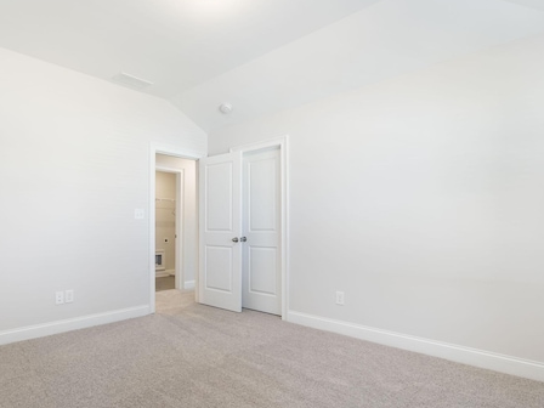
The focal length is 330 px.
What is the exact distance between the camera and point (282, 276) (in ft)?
12.1

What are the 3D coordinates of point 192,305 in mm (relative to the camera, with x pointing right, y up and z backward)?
(-1076, -1374, -4271)

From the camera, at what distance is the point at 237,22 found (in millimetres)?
2650

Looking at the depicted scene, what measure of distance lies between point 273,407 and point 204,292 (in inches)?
105

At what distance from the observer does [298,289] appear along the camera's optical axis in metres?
3.55

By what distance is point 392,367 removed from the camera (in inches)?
95.4

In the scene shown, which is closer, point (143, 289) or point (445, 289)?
point (445, 289)

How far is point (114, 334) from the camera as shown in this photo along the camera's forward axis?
3081mm

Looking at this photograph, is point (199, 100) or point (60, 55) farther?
point (199, 100)

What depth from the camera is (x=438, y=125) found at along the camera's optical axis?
2.78 m

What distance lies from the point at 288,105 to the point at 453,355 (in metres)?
2.87

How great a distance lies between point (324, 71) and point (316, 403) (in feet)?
9.11

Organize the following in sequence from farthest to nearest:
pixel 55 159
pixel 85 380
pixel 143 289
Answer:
pixel 143 289, pixel 55 159, pixel 85 380

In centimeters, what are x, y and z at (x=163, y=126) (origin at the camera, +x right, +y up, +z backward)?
(-137, 95, -413)

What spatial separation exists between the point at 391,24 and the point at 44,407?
3474mm

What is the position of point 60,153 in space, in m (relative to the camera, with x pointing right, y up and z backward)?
(-2.13, 0.50, -3.25)

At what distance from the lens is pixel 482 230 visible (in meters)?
2.52

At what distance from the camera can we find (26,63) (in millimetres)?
3086

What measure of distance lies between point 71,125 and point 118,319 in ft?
7.04

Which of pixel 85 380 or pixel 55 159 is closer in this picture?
pixel 85 380

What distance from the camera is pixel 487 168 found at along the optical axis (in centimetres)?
253

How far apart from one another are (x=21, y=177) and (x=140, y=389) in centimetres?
228

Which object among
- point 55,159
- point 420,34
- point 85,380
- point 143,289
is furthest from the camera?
point 143,289
